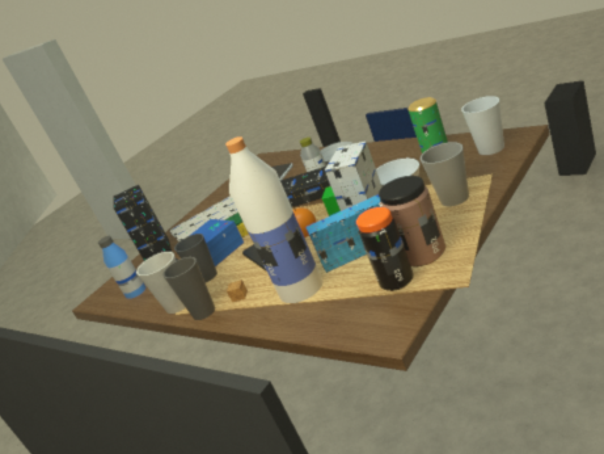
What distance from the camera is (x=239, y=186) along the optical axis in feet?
3.520

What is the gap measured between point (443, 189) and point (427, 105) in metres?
0.286

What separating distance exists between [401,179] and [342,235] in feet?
0.531

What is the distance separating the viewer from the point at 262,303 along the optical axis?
1209 mm

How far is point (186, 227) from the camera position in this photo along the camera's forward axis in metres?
1.652

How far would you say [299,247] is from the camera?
1133 millimetres

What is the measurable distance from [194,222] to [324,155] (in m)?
0.385

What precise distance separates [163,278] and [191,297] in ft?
0.278

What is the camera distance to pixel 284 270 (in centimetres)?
113.6

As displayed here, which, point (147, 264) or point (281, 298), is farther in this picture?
point (147, 264)

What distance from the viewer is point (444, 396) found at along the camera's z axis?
6.900ft

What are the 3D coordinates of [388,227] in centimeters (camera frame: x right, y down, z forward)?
(13.9, 0.1, 103.1)

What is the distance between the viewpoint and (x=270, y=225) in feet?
3.591

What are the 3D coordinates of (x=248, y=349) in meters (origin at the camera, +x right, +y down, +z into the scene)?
(-0.232, 0.528, 2.761)

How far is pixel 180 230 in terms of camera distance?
1.653 meters
